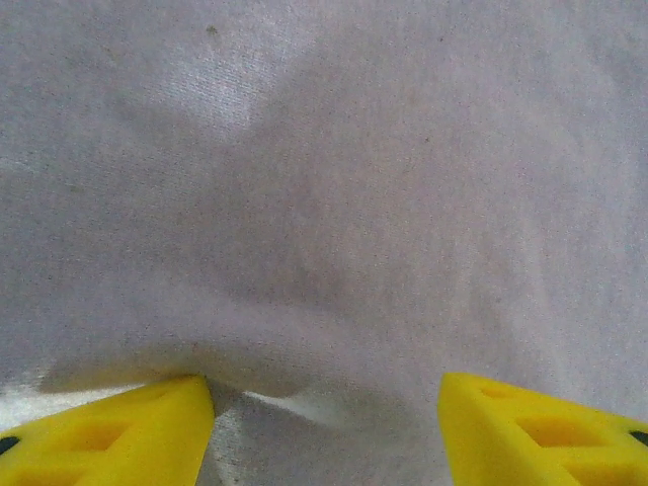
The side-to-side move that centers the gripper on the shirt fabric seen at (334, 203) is 0.3 cm to the right.
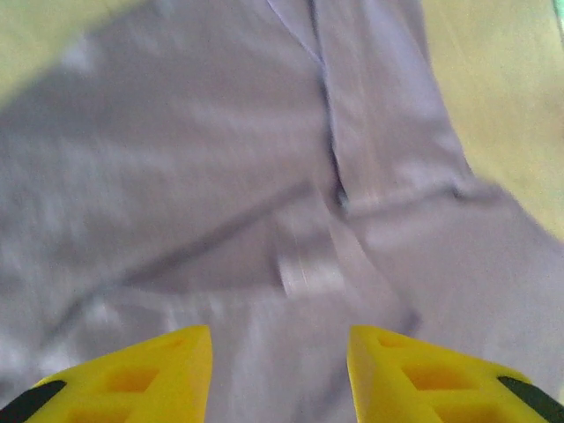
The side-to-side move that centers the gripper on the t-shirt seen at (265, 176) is 0.6 cm to the left.
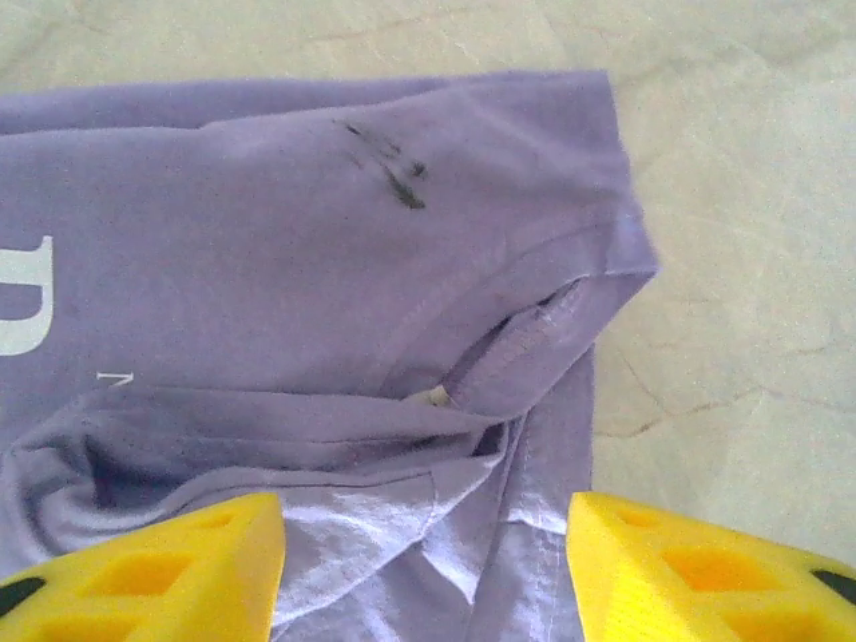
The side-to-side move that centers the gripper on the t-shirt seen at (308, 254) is 3.4 cm to the left.
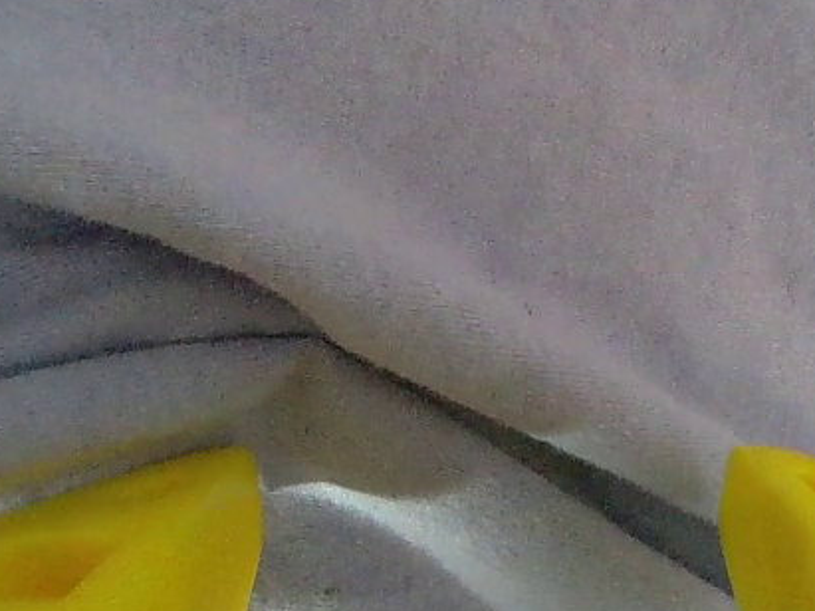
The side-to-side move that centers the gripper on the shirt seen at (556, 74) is 0.9 cm to the right.
